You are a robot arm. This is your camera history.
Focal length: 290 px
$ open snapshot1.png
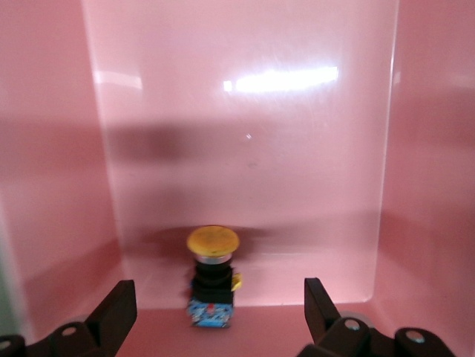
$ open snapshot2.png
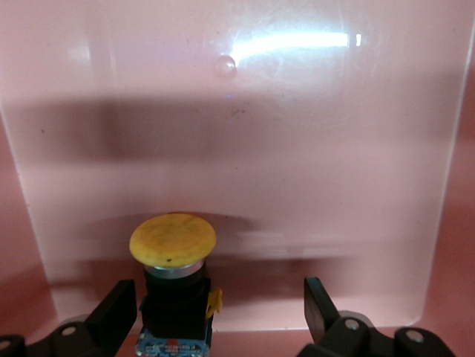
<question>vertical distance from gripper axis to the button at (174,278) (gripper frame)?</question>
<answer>0.018 metres up</answer>
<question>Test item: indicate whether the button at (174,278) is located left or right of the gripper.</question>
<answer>left</answer>
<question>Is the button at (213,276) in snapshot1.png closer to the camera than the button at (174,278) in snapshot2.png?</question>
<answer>no</answer>
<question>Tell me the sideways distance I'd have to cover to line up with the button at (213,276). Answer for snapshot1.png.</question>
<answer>0.008 metres to the left</answer>
